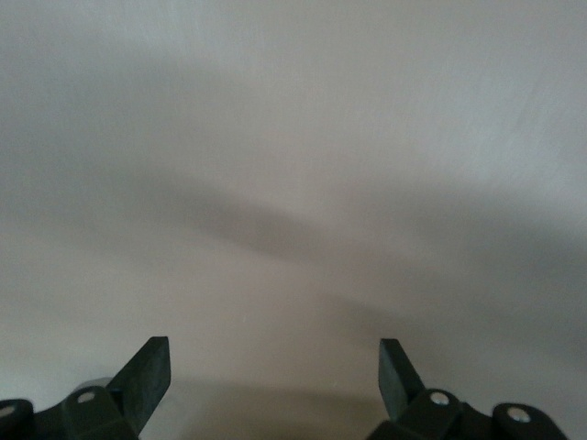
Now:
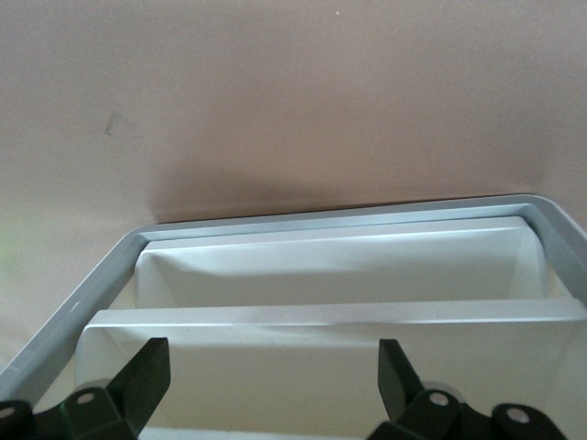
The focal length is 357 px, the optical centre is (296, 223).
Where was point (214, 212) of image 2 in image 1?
out of view
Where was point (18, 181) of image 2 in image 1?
hidden
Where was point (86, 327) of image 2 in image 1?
out of view
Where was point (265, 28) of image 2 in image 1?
[291, 381]
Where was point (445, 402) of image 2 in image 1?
on the gripper
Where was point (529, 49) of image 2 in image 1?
hidden
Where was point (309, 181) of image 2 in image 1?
out of view
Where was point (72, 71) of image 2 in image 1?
hidden
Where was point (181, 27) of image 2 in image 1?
[238, 369]
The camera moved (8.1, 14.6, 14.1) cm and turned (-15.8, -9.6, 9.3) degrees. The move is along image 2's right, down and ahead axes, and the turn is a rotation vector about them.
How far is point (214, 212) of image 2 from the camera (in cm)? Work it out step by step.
Same point in image 1: out of view, so can't triangulate
Depth by eye ≈ 26.3 cm
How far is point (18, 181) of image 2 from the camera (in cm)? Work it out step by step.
Same point in image 1: hidden, so can't triangulate
Depth by eye ≈ 27.5 cm
